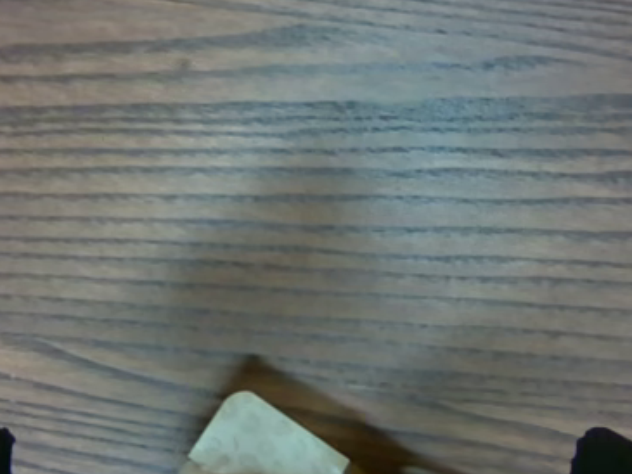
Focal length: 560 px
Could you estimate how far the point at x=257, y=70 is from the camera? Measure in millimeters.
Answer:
Roughly 187 mm.
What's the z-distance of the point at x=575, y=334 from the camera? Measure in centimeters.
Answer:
Roughly 18.9 cm.
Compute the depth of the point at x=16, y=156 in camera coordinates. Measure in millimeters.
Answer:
Roughly 190 mm.
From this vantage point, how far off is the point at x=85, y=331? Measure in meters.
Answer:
Roughly 0.192 m.
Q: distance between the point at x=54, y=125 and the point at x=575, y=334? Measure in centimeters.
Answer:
Roughly 19.0 cm.
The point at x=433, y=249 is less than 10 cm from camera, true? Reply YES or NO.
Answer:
NO.
